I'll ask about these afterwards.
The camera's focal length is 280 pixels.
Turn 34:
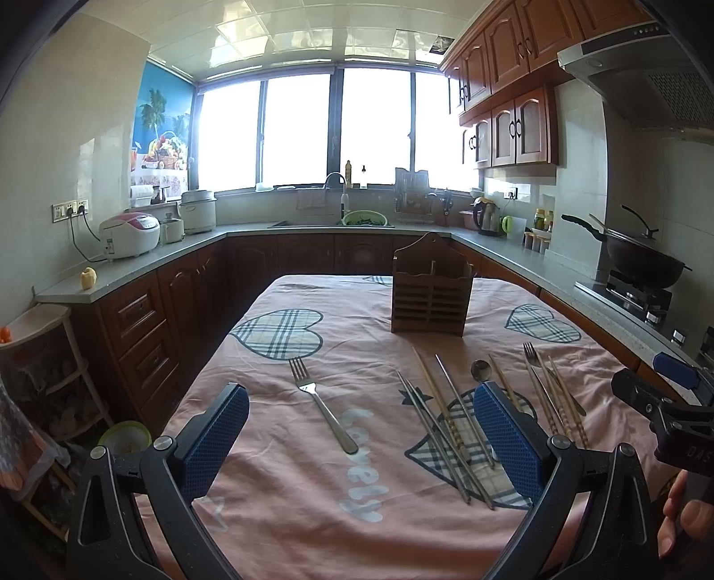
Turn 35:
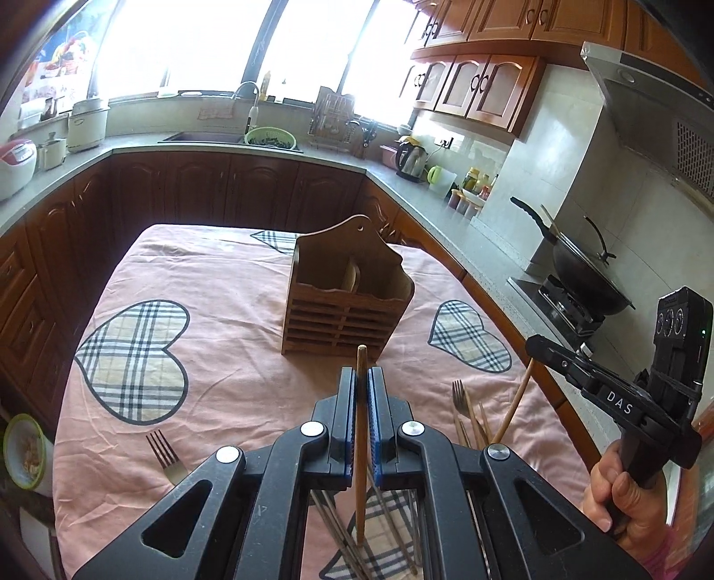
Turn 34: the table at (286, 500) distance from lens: 0.197 meters.
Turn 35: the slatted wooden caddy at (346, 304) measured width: 0.148 meters.
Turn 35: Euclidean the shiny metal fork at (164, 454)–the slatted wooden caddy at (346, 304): 0.268 meters.
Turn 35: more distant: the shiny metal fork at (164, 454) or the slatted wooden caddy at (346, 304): The slatted wooden caddy.
